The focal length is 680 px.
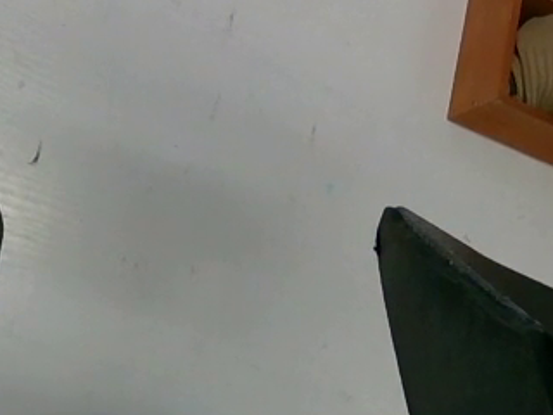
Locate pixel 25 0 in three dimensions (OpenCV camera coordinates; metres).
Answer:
(-0.139, -0.114, 0.355)

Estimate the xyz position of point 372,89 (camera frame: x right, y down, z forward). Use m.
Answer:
(0.062, -0.077, 0.442)

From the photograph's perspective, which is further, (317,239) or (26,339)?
(317,239)

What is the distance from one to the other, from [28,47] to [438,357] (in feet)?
1.013

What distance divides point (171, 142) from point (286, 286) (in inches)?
4.17

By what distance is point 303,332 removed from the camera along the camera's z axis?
0.401m

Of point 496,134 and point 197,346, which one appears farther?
point 496,134

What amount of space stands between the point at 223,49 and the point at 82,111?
95 millimetres

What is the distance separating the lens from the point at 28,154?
34.8cm

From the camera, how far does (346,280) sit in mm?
417

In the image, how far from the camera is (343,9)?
1.442 ft

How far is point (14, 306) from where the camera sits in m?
0.338

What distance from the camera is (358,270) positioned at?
0.421 m

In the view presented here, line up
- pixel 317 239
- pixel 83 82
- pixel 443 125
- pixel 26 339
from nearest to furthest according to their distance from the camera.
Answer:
1. pixel 26 339
2. pixel 83 82
3. pixel 317 239
4. pixel 443 125

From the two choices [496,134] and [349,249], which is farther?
[496,134]

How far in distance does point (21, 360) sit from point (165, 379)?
0.247 feet

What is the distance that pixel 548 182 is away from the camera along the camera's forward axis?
49.2cm

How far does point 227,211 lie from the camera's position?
39.0 cm

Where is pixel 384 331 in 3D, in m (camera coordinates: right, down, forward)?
(0.064, 0.073, 0.424)

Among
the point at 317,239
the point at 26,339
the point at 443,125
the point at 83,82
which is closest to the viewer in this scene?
the point at 26,339

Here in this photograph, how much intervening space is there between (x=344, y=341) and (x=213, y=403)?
0.285ft

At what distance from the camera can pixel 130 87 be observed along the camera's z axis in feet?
1.230

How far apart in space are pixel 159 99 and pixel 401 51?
0.173 m
